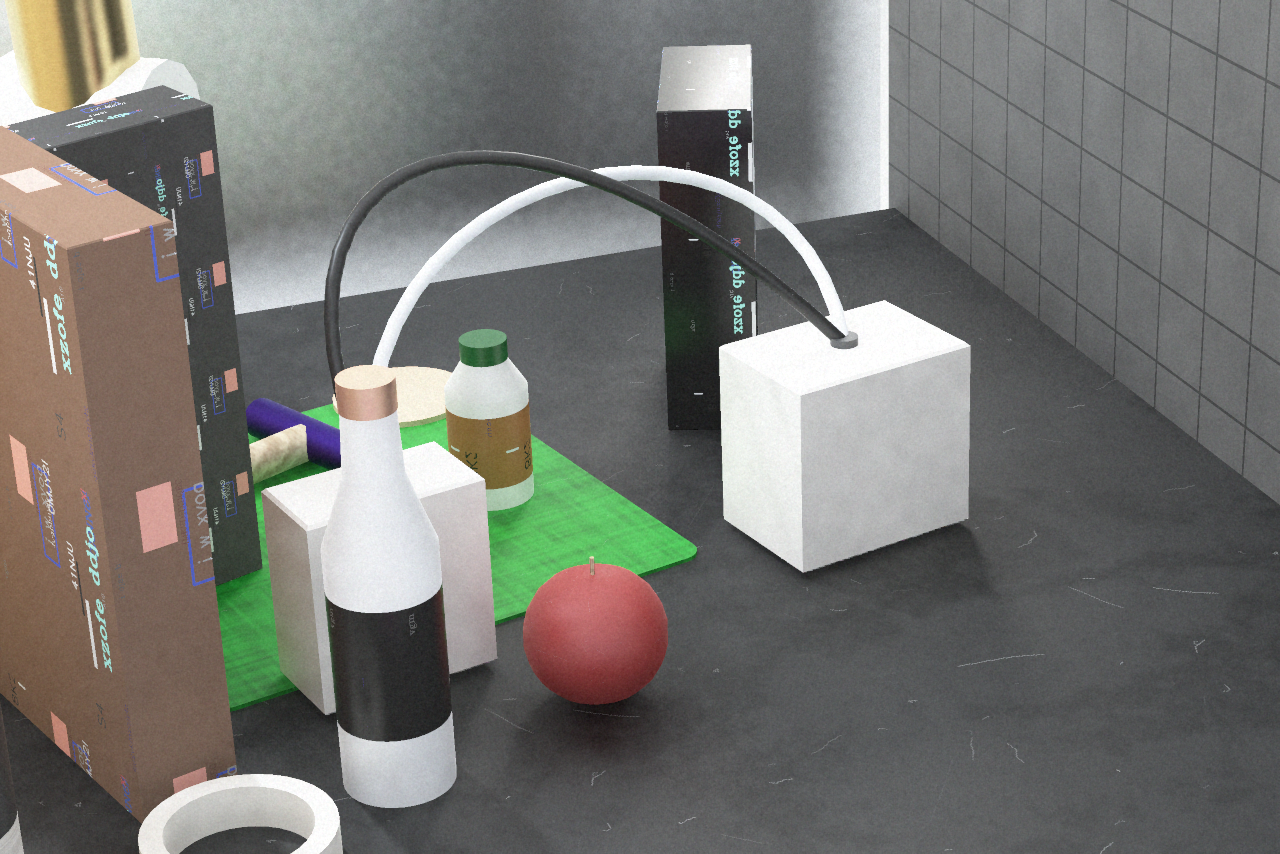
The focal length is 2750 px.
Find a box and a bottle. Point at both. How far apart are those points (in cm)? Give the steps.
Box: at (103, 489), depth ≈ 133.7 cm
Bottle: at (385, 609), depth ≈ 137.5 cm
Difference across the image ≈ 14.7 cm
Depth difference = 137.5 - 133.7 = 3.8 cm
Distance = sqrt(difference across the image^2 + depth difference^2) = sqrt(14.7^2 + 3.8^2) = 15.2 cm
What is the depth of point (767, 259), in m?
2.11
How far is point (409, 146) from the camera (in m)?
2.12
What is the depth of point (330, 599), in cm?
138.9
